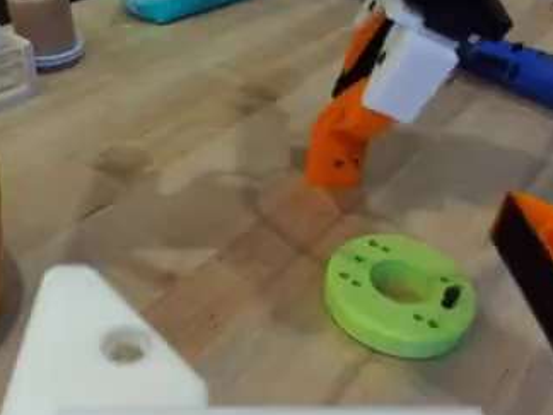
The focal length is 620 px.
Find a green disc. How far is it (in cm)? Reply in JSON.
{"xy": [400, 289], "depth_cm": 39.2}
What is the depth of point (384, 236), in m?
0.41
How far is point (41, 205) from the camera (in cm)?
44.8
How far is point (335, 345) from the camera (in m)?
0.36
